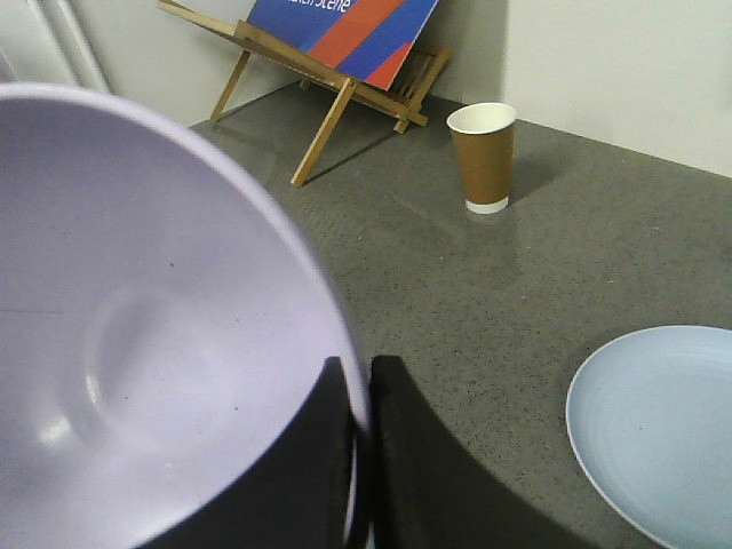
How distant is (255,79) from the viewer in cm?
131.6

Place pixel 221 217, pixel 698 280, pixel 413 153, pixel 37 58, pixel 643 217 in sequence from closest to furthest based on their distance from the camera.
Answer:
pixel 221 217
pixel 698 280
pixel 643 217
pixel 413 153
pixel 37 58

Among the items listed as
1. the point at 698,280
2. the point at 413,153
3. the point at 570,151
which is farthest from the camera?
the point at 413,153

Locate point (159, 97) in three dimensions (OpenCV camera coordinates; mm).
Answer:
(-449, -361, 1206)

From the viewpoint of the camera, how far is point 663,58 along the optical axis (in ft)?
2.441

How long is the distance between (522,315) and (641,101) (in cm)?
40.6

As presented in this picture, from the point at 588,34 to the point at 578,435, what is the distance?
0.604 metres

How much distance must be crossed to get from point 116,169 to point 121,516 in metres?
0.091

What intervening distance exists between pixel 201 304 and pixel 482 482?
10.3 centimetres

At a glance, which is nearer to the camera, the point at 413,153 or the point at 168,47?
the point at 413,153

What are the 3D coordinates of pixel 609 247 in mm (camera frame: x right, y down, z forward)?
(290, -21, 681)

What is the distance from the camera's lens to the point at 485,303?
640mm

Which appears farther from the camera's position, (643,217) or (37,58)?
(37,58)

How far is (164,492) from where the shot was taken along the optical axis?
0.502 ft

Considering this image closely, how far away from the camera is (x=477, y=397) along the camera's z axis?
1.773 feet

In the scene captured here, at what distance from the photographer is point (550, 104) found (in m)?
0.933

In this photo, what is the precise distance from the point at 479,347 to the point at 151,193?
19.56 inches

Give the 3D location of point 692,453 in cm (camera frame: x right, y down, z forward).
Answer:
(25.8, 15.0, 45.2)

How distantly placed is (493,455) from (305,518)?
1.518 feet

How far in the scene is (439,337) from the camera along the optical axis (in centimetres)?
61.1

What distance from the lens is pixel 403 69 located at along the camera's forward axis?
3.546 feet

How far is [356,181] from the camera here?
92.6 cm
